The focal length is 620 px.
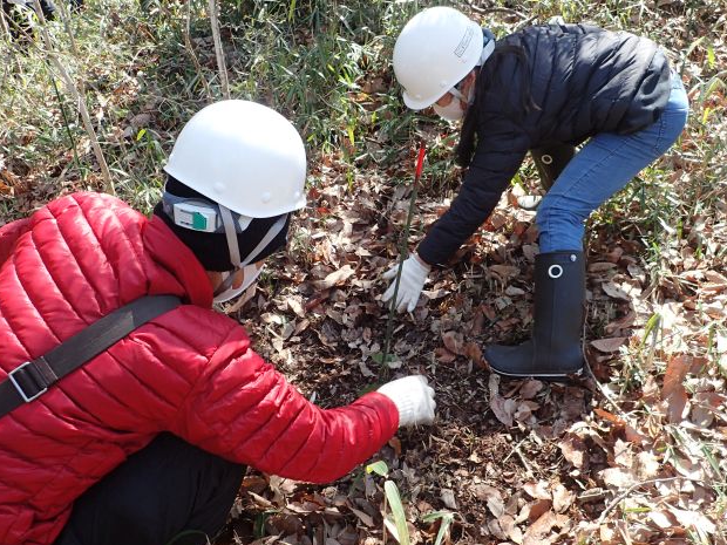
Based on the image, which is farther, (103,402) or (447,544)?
(447,544)

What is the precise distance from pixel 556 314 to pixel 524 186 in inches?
42.0

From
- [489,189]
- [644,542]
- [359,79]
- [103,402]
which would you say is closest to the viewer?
[103,402]

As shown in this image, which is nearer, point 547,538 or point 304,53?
point 547,538

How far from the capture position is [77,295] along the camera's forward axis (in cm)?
165

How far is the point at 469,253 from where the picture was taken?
3.13 metres

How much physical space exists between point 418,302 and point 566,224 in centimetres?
78

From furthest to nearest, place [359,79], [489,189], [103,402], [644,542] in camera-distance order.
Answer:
[359,79], [489,189], [644,542], [103,402]

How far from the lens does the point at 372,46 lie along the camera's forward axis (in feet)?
13.4

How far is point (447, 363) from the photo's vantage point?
2818 millimetres

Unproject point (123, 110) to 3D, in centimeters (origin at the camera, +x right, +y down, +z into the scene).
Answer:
(-163, -110, 422)

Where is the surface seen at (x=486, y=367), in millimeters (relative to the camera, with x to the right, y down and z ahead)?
(547, 424, 2765)

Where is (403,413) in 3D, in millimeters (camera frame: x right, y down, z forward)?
(154, 534, 2351)

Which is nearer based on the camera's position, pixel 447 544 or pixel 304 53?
pixel 447 544

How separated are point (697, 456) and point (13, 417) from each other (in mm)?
2287

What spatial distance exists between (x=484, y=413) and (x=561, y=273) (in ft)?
2.21

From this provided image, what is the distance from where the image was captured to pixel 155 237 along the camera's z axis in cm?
174

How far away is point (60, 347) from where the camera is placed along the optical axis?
5.21 feet

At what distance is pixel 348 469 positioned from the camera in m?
2.02

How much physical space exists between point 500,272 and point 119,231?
1871 millimetres

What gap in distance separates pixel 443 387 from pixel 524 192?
1.26 metres

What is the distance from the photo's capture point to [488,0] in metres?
4.26

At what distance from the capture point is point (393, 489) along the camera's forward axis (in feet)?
5.84
